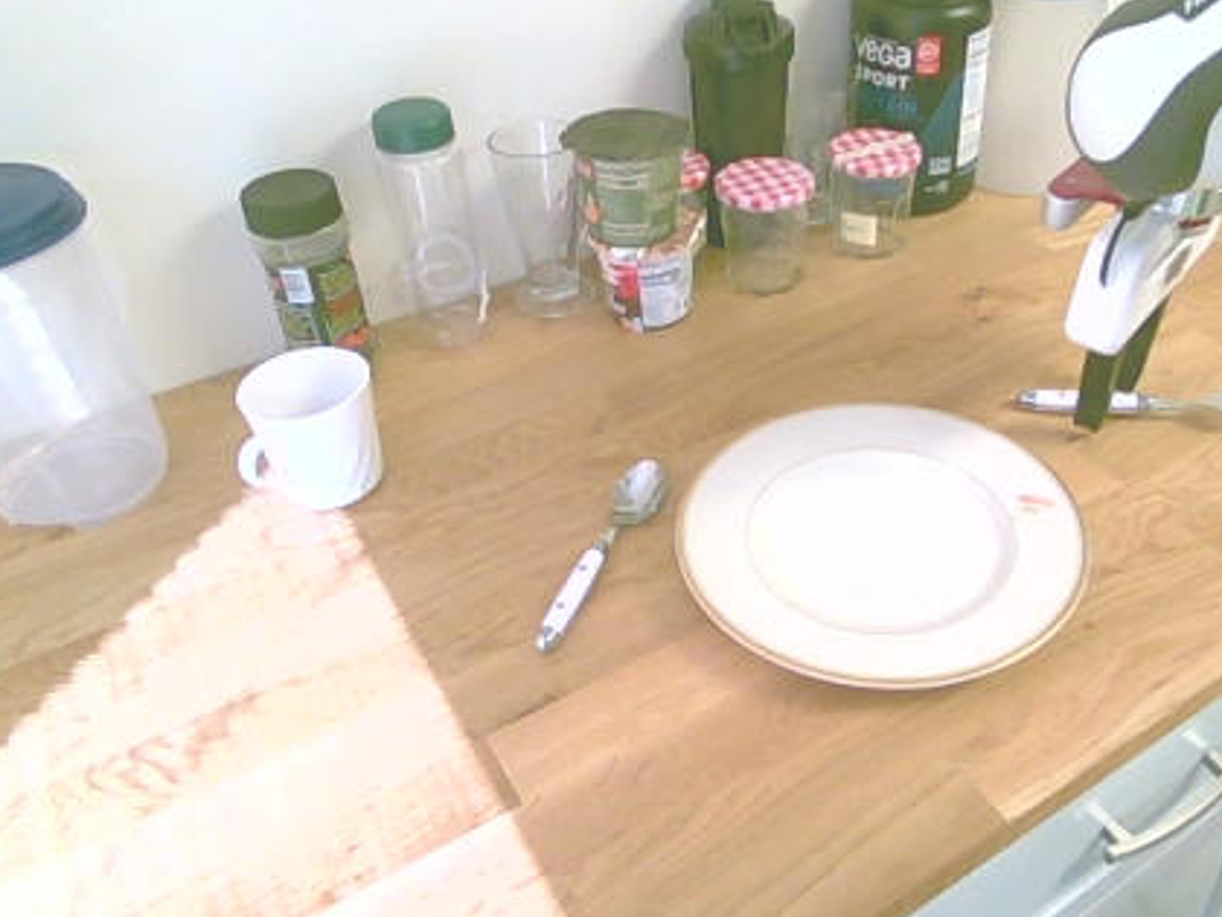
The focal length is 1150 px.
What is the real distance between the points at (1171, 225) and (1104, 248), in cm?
6.7
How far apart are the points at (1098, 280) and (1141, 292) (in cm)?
4.4
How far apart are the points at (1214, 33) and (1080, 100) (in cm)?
8.5
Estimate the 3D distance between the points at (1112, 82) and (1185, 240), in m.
0.231
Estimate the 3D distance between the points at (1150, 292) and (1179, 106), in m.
0.214
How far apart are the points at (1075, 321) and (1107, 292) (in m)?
0.029
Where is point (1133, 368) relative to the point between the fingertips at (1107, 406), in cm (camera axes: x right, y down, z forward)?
2.2, -2.8, 0.8
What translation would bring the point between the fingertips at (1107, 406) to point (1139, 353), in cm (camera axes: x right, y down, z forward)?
2.3, -3.8, -0.1
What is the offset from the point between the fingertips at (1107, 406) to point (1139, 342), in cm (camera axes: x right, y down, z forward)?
2.2, -4.7, -0.5
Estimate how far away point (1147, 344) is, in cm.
83.4
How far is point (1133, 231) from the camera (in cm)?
69.2
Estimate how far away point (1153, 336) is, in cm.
83.0
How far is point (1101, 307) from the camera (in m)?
0.697
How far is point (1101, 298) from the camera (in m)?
0.695
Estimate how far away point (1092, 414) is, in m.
0.805
